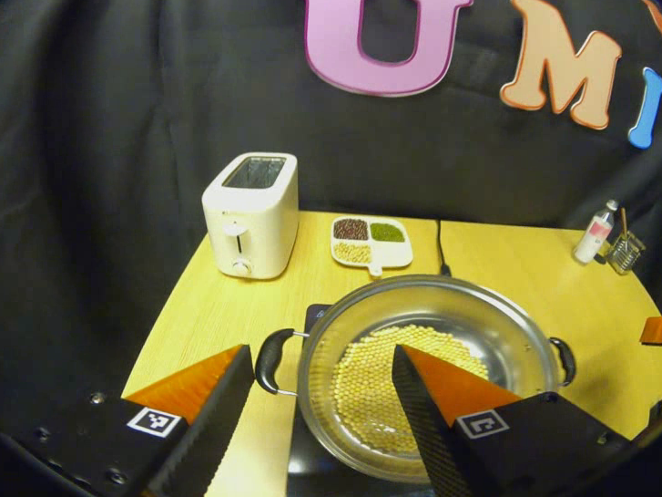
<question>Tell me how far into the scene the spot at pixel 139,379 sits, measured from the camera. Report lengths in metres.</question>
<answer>Around 0.284 metres.</answer>
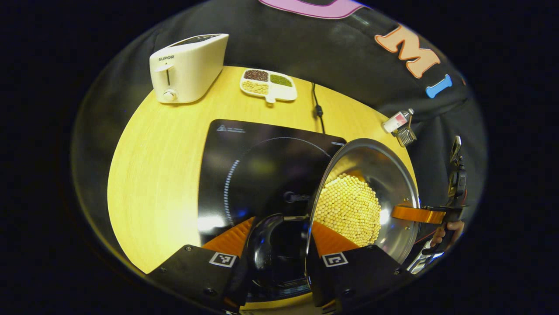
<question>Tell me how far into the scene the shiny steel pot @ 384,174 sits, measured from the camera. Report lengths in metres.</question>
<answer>Around 0.209 metres.</answer>
